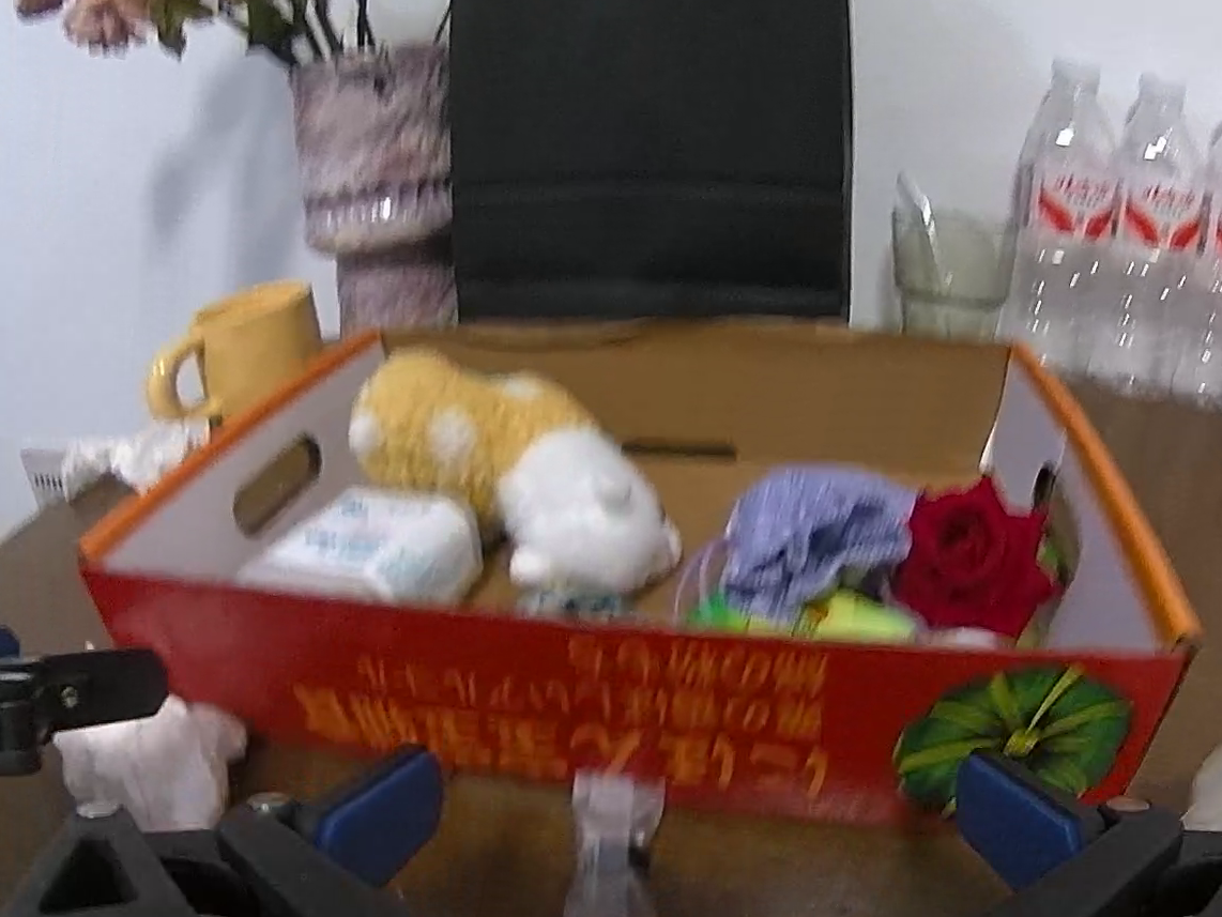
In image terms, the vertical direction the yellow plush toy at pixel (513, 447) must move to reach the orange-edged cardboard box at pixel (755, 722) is down.
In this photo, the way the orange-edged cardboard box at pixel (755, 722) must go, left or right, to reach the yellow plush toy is left.
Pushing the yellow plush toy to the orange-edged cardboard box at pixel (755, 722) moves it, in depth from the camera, closer
